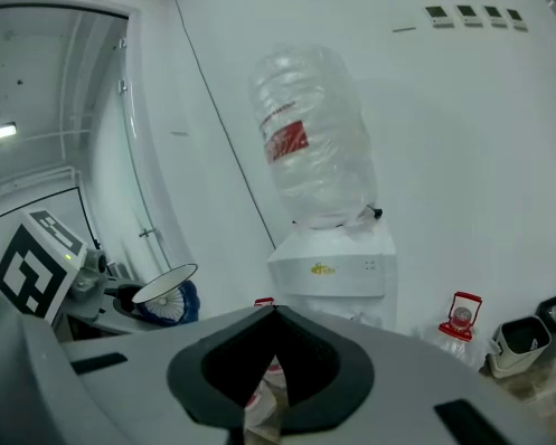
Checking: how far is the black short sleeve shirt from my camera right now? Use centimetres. Not in view
